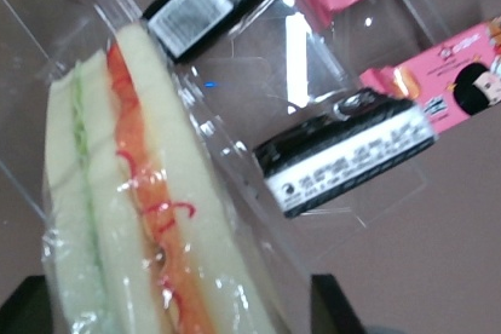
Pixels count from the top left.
Does the sandwich at (149, 243) lie closer than 0.017 m to the tips of the claw? Reply YES or NO.
NO
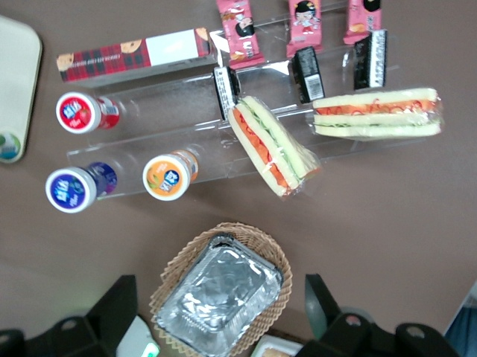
Does the foil container at (215, 294) lie closer than 0.7 m to the tips of the claw? Reply YES or NO.
YES
